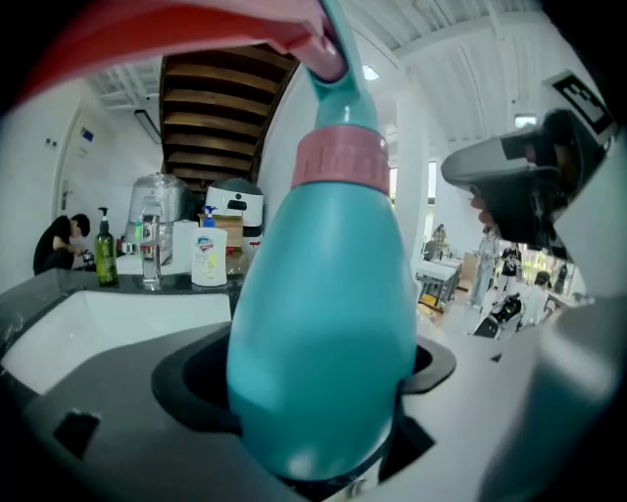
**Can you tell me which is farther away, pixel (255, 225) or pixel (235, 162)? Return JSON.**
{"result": "pixel (235, 162)"}

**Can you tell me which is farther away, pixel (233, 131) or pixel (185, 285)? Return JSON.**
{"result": "pixel (233, 131)"}

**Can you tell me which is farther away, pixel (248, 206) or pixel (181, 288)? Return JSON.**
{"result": "pixel (248, 206)"}

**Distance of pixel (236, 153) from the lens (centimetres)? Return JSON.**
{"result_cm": 166}

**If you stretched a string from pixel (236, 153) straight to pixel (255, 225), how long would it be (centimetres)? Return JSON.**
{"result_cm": 126}

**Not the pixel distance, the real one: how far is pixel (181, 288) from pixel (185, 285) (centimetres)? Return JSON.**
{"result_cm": 2}

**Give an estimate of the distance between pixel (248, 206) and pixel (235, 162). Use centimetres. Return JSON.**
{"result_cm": 116}

